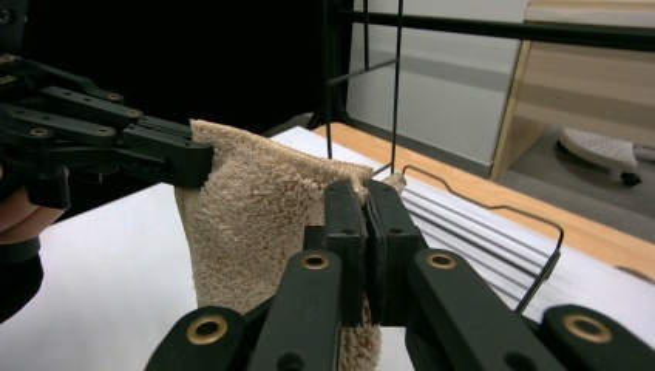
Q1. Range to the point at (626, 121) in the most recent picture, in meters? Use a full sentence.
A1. The point at (626, 121) in the most recent picture is at a depth of 1.114 metres.

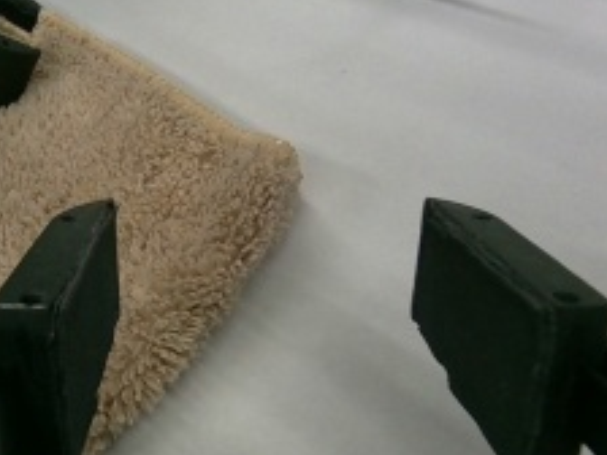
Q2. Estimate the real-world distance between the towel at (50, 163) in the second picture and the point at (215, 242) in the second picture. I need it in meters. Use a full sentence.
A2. The vector from the towel at (50, 163) in the second picture to the point at (215, 242) in the second picture has a length of 0.065 metres.

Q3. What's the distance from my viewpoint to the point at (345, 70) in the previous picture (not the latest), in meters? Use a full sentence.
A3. The point at (345, 70) in the previous picture (not the latest) sits 1.574 metres from the camera.

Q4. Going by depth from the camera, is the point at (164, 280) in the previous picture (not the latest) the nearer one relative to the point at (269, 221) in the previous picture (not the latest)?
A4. nope

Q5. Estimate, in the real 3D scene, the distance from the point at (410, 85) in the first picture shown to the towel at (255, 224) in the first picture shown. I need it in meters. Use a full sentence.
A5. distance from the point at (410, 85) in the first picture shown to the towel at (255, 224) in the first picture shown is roughly 1.600 metres

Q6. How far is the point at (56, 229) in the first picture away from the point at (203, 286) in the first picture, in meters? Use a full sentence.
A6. Taking depth into account, the point at (56, 229) in the first picture and the point at (203, 286) in the first picture are 0.398 metres apart.

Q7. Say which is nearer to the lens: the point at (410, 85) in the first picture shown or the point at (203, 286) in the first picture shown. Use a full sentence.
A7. Comparing the point at (410, 85) in the first picture shown with the point at (203, 286) in the first picture shown, the nearer to the camera is the point at (203, 286) in the first picture shown.

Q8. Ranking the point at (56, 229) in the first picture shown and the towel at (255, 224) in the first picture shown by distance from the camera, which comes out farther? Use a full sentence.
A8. Between the towel at (255, 224) in the first picture shown and the point at (56, 229) in the first picture shown, the one that lies farther from the camera is the point at (56, 229) in the first picture shown.

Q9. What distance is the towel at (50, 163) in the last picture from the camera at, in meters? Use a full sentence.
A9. The camera is separated from the towel at (50, 163) in the last picture by 0.177 metres.

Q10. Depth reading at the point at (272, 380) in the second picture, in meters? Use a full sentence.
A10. Measured from the camera, the point at (272, 380) in the second picture is 0.141 metres away.

